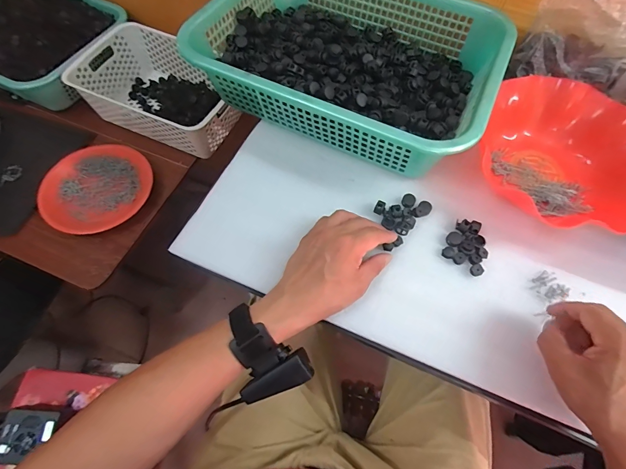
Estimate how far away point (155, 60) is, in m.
0.69
